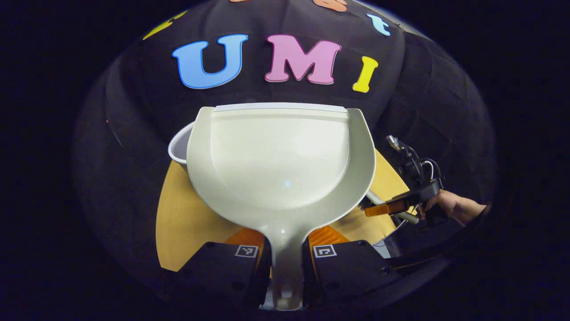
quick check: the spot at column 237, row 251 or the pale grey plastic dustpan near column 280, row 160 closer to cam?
The spot at column 237, row 251.
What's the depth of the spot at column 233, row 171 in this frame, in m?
0.140 m.
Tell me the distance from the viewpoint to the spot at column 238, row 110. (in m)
0.140 m.
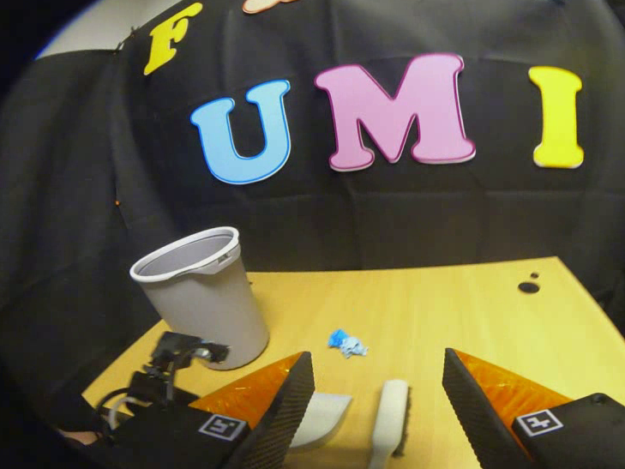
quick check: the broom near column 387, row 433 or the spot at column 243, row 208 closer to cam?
The broom near column 387, row 433.
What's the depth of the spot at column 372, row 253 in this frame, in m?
0.693 m.
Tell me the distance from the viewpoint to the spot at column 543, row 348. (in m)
0.295 m.
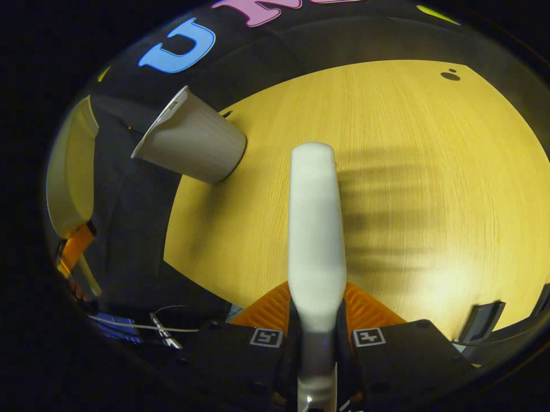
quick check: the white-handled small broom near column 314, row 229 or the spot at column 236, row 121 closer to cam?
The white-handled small broom near column 314, row 229.
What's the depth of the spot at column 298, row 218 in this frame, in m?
0.119 m.
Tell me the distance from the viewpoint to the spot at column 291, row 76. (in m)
0.503 m.
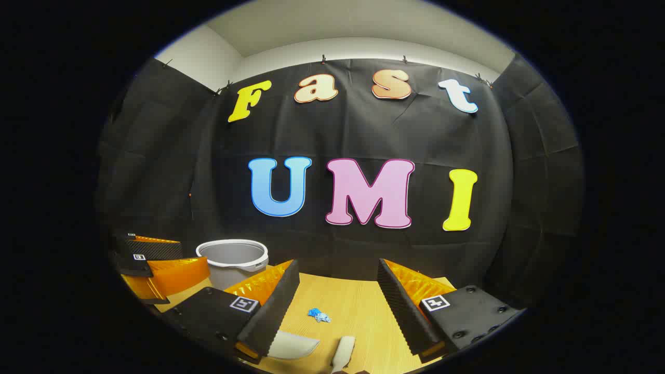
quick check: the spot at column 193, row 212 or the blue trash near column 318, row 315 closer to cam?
The blue trash near column 318, row 315.
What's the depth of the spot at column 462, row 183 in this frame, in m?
0.528 m.
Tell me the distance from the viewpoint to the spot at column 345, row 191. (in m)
0.627 m.
